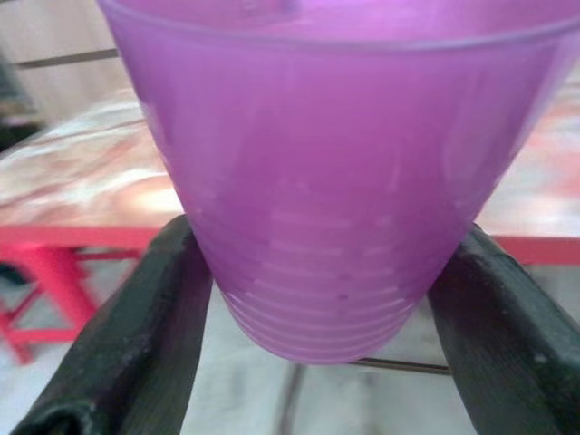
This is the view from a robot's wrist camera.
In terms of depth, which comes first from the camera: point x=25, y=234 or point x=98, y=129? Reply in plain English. Closer: point x=25, y=234
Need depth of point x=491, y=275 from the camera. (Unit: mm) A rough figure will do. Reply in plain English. Looks like 66 millimeters.
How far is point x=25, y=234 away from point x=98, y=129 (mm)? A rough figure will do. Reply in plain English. Straight line: 207 millimeters.
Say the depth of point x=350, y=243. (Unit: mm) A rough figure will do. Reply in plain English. Somewhere near 59 millimeters.
